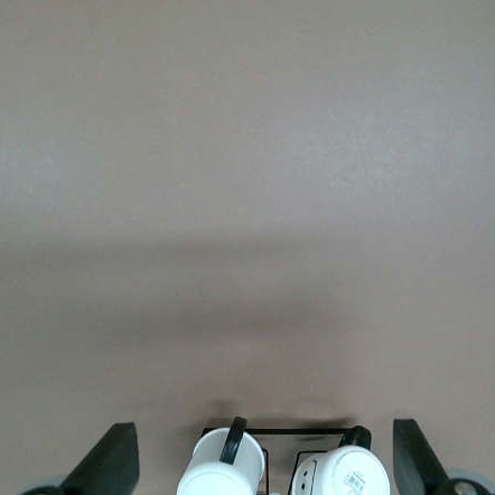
[INFO] the cup at pixel [218, 484] range from camera (millimeters): 463
[INFO] offset from gripper axis to the cup at pixel [218, 484] (millimeters; positive means right and up): [-68, -204]
